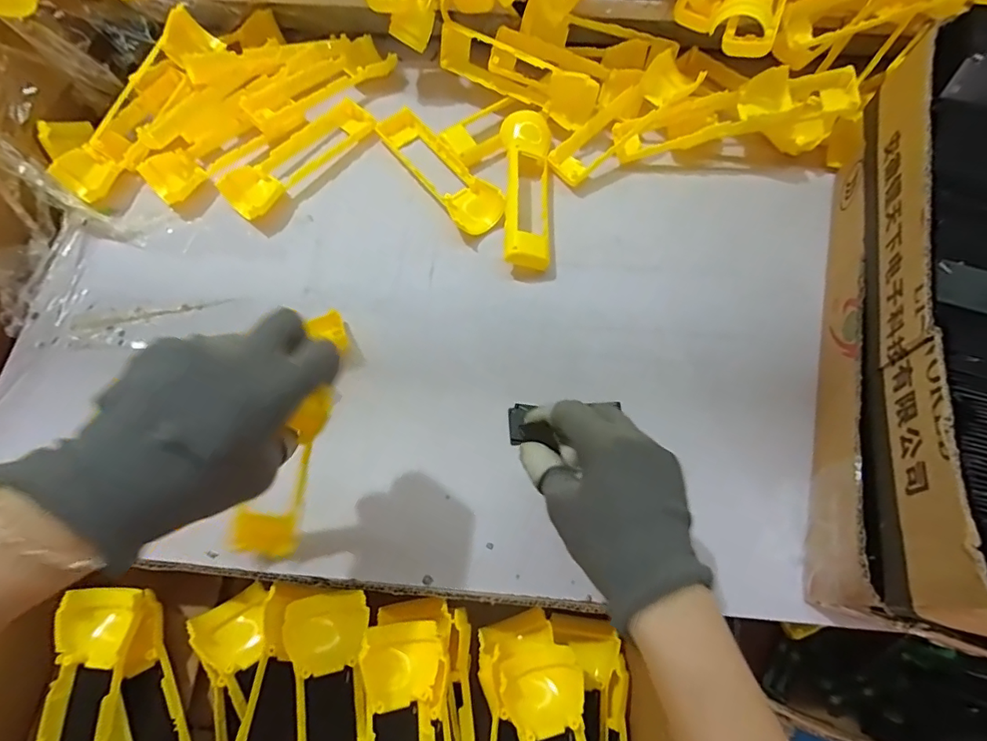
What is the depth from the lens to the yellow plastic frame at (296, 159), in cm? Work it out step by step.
Opposite edges: (231, 206), (361, 107)
Actual size across the view ≈ 16.3 cm
Size in pixels = √((361 - 231)² + (206 - 107)²) = 163 px
Focal length ≈ 510 px
Depth = focal length × actual size / size in pixels = 510 × 16.3 / 163 = 51.0 cm
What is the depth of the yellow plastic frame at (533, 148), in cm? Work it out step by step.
Opposite edges: (525, 110), (525, 269)
Actual size across the view ≈ 15.2 cm
Size in pixels = 269 - 110 = 159 px
Depth = focal length × actual size / size in pixels = 510 × 15.2 / 159 = 48.8 cm
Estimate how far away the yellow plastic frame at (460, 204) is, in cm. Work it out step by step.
Opposite edges: (387, 118), (495, 226)
Actual size across the view ≈ 15.0 cm
Size in pixels = √((495 - 387)² + (226 - 118)²) = 153 px
Depth = focal length × actual size / size in pixels = 510 × 15.0 / 153 = 50.0 cm
